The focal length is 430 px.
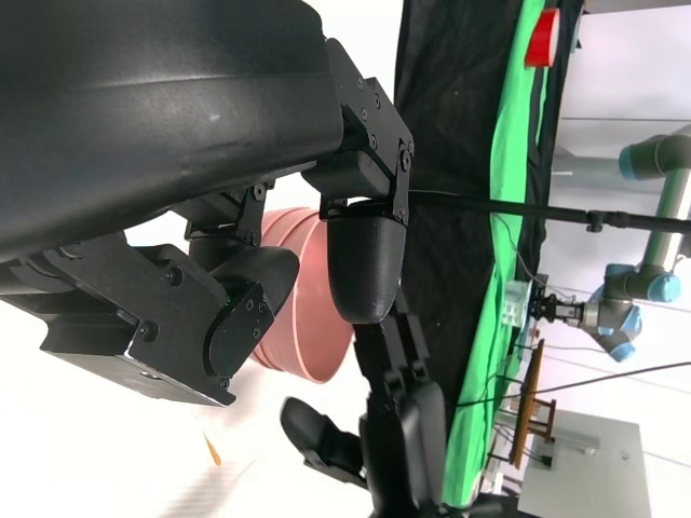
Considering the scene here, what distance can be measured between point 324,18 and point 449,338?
2.448 ft

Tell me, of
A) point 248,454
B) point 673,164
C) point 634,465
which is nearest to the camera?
point 248,454

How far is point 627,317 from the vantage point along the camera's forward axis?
1204mm

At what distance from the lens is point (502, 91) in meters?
0.78

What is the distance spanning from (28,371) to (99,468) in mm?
83

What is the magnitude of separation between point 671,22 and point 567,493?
184.7 cm

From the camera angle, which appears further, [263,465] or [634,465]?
[634,465]

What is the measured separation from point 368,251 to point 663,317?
6.544ft

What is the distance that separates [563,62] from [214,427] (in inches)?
55.81

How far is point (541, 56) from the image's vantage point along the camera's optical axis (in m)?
0.79

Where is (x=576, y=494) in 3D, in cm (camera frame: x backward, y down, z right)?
(-131.5, 73.3, 69.8)

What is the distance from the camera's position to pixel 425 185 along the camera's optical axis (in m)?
0.93

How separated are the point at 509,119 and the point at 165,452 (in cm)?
75.6

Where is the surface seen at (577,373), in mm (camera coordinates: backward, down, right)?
(-1862, 504, 990)

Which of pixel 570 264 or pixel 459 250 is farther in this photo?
pixel 570 264

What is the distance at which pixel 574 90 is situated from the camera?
1.92 metres

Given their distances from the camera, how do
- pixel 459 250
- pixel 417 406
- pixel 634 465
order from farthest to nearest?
1. pixel 634 465
2. pixel 459 250
3. pixel 417 406

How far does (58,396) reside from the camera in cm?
22.8

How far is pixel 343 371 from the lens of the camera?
0.55m

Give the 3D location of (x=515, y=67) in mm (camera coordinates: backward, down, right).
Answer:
(-762, -344, 295)

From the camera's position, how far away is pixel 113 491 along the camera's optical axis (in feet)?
0.87

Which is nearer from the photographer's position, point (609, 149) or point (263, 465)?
point (263, 465)

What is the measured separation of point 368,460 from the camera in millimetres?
266
